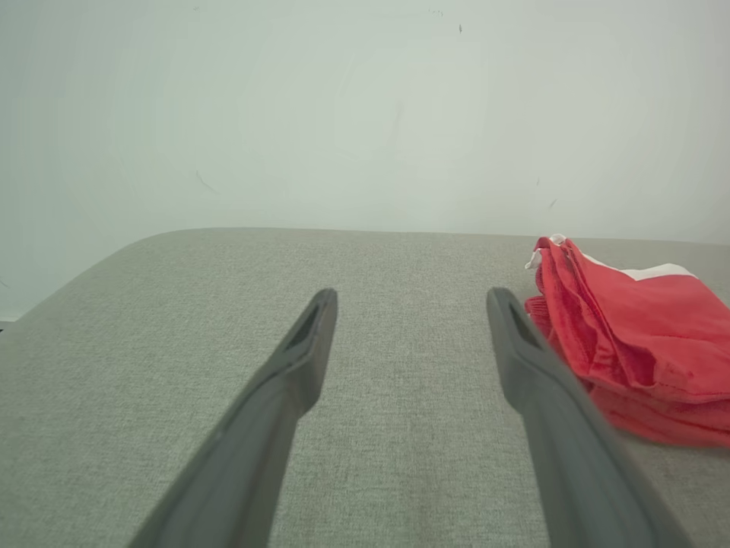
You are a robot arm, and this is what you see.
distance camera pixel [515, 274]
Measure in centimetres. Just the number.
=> 36.0
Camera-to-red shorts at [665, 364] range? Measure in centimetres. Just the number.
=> 16.9
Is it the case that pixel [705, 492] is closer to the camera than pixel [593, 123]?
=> Yes.
